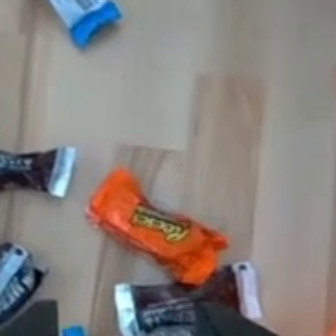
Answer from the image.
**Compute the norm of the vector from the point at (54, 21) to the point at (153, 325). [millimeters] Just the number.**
195

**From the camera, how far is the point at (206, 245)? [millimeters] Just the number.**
333

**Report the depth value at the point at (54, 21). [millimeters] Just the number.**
373

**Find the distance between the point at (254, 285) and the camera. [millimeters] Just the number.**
341

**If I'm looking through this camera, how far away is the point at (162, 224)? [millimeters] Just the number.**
328

